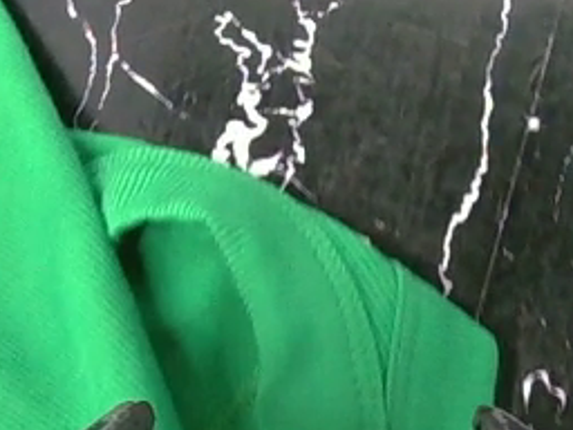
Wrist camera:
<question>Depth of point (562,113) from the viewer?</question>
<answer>Depth: 178 mm.</answer>
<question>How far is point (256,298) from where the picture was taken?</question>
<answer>I'd estimate 166 mm.</answer>
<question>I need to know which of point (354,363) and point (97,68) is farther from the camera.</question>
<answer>Point (97,68), it's more distant.</answer>
